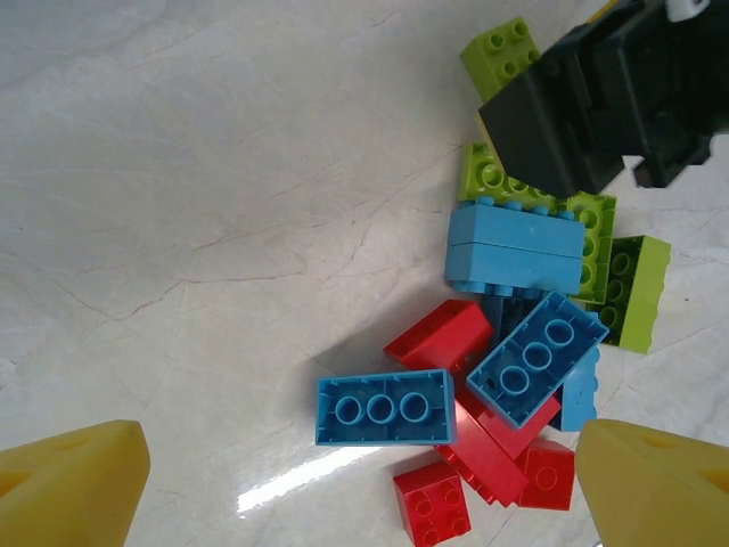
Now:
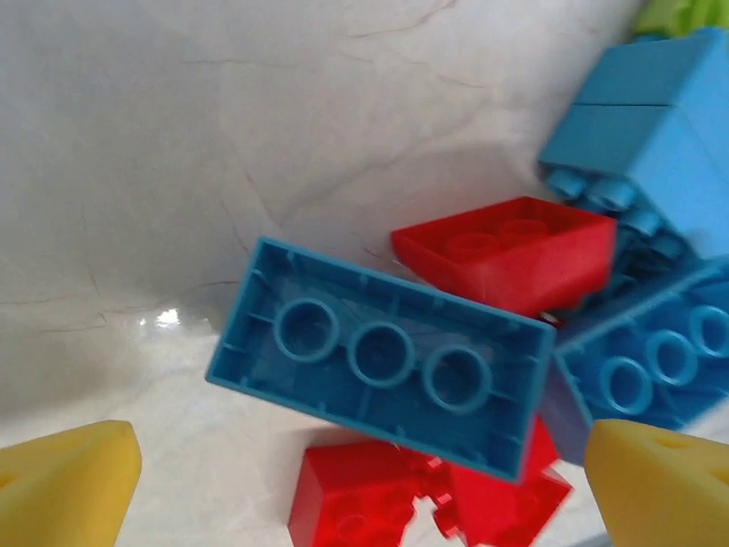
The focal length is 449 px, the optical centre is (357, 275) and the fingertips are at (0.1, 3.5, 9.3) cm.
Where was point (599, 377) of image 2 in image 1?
[498, 381]
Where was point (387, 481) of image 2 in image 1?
[440, 479]
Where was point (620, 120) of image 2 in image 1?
[462, 252]
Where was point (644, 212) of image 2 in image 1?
[499, 287]
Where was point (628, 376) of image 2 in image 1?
[516, 374]
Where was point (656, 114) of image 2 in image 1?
[471, 247]
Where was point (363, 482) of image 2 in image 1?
[424, 483]
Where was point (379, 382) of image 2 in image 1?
[383, 420]
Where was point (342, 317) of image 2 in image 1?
[361, 399]
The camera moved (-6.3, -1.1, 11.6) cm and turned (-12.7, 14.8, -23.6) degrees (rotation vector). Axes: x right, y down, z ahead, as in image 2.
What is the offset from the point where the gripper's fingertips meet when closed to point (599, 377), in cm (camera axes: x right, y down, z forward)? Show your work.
In image 1: (498, 381)
Lens distortion: small
With the camera's turn undone = (498, 381) rotated by (12.7, -14.8, 23.6) degrees = (347, 301)
Shift in x = 347 - 599 = -252 px
Pixels from centre = 347 - 357 = -10 px
Depth = (focal length × move right - pixels from centre × move ahead) / shift = (449 × (-6.3) - (-10) × 11.6) / (-252) = (-2828.7 - (-116)) / (-252) = -2712.7 / (-252) = 10.8 cm
Right of the camera = (x - centre x) × depth / focal length = (599 - 357) × 10.8 / 449 = 5.8 cm
Down from the camera = (y - centre y) × depth / focal length = (377 - 275) × 10.8 / 449 = 2.5 cm
From the fingertips = (right, down, depth) - fingertips = (5.8, 2.5, 10.8) - (0.1, 3.5, 9.3) = (5.7, -1.0, 1.5) cm
If I closed now, would that point be between the fingertips? no
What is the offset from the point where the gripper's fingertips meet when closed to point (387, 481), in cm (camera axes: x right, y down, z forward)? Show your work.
In image 1: (440, 479)
Lens distortion: small
With the camera's turn undone = (440, 479) rotated by (12.7, -14.8, 23.6) degrees = (261, 363)
Shift in x = 261 - 387 = -126 px
Pixels from centre = 261 - 357 = -96 px
Depth = (focal length × move right - pixels from centre × move ahead) / shift = (449 × (-6.3) - (-96) × 11.6) / (-126) = (-2828.7 - (-1113.6)) / (-126) = -1715.1 / (-126) = 13.6 cm
Right of the camera = (x - centre x) × depth / focal length = (387 - 357) × 13.6 / 449 = 0.9 cm
Down from the camera = (y - centre y) × depth / focal length = (481 - 275) × 13.6 / 449 = 6.2 cm
From the fingertips = (right, down, depth) - fingertips = (0.9, 6.2, 13.6) - (0.1, 3.5, 9.3) = (0.8, 2.7, 4.3) cm
If I closed now, would that point be between the fingertips? no
